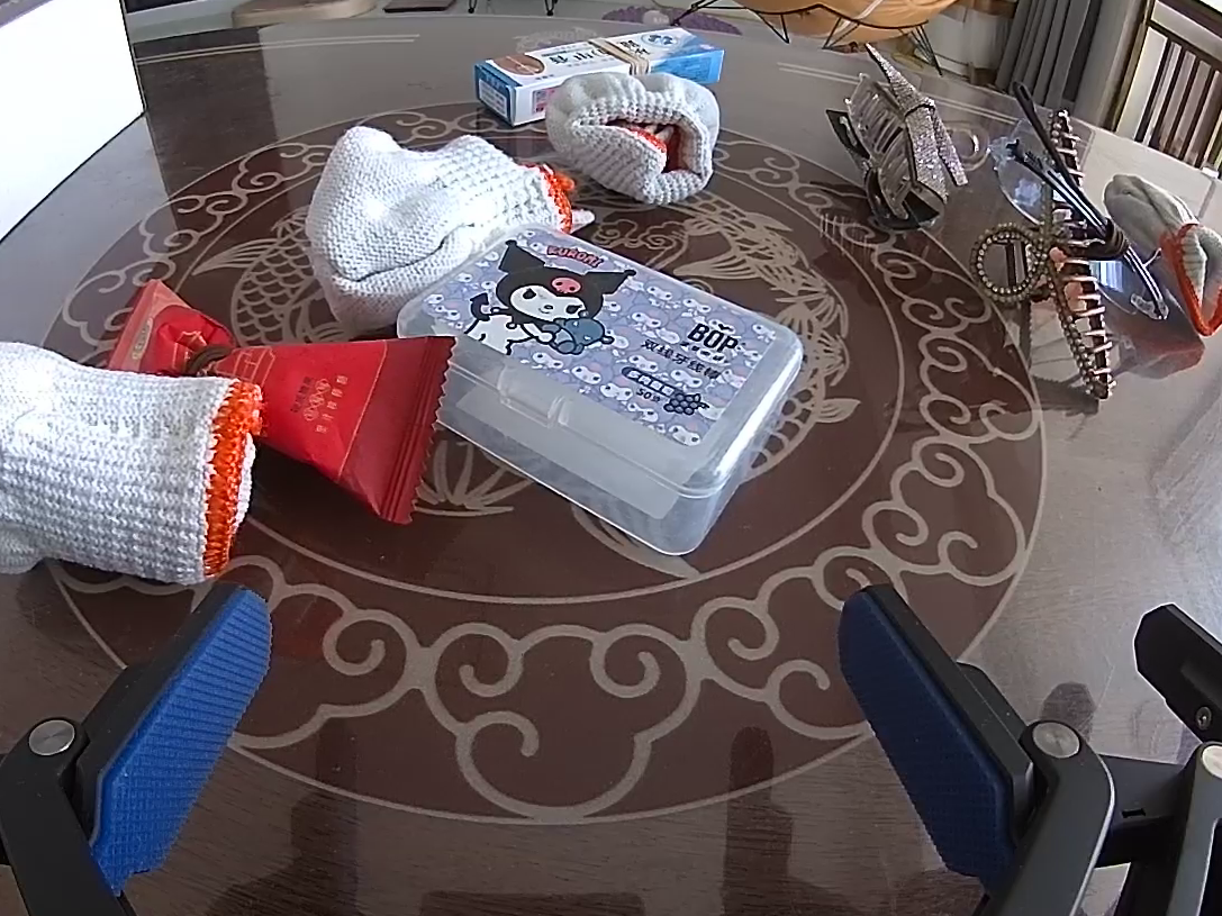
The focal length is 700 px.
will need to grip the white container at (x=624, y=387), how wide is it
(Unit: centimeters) 6.1 cm.
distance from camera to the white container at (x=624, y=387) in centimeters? 15.3 cm.
